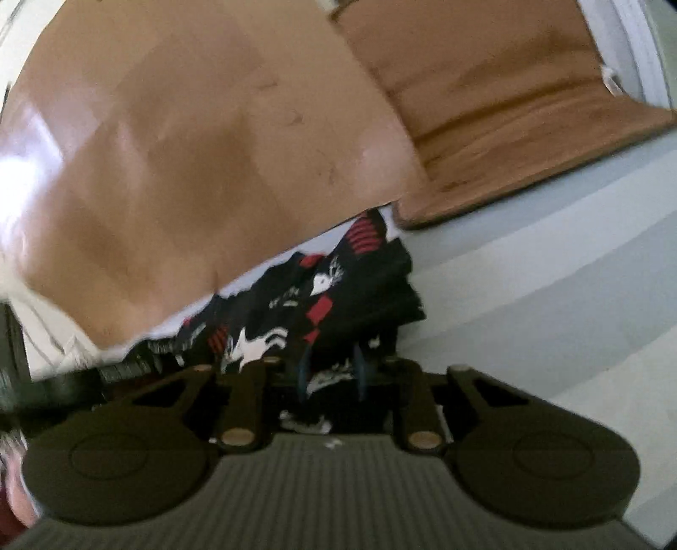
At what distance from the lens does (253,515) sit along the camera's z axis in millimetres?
38

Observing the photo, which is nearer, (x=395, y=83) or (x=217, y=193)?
(x=395, y=83)

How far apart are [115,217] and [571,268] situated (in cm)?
49.1

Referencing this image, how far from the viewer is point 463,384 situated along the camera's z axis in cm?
7.7

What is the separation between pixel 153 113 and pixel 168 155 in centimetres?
5.4

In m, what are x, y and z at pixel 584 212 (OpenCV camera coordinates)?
(0.186, -0.053, 0.184)

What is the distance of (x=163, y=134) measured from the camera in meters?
0.287

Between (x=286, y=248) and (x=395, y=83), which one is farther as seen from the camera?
(x=286, y=248)

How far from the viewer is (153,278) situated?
1.337 feet

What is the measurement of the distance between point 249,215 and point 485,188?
251 mm

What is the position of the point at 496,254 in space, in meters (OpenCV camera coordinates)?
(0.119, -0.021, 0.219)

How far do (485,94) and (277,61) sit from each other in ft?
0.653

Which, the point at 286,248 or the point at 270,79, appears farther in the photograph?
the point at 286,248

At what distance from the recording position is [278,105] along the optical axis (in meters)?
0.274

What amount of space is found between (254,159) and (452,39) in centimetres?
23.4

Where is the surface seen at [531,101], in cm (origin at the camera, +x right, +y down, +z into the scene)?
(18.6, -17.4, 22.9)

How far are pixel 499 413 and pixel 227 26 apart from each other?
35.7 cm

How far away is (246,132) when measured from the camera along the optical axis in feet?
0.950

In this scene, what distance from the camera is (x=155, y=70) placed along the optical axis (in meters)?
0.243

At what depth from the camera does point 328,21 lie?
0.221 m

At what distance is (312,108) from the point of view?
27.3 centimetres
